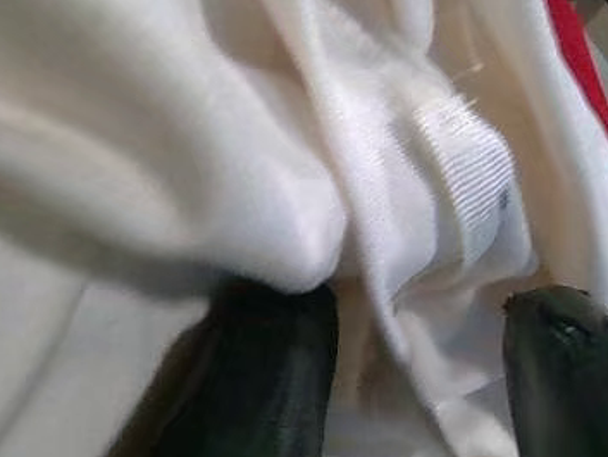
Which sits further from the lens, the spot at pixel [181, 416] or the spot at pixel [371, 371]? Answer: The spot at pixel [371, 371]
What's the as-the-crow-flies distance from the spot at pixel [378, 307] to the spot at pixel [181, 416]? Measure in centimeters. Answer: 3.1 cm
is the camera less than 3 cm away from the spot at pixel [135, 244] Answer: No
Tell me how far it is between the spot at pixel [412, 143] and the spot at pixel [498, 252]. Measure in centimeters. Answer: 2.5 cm
Depth reading at the spot at pixel [412, 143]? Measure in centimeters. Answer: 8.7 cm
From the camera, how far is the spot at pixel [498, 252]? Measure in centimeters. Answer: 10.1 cm
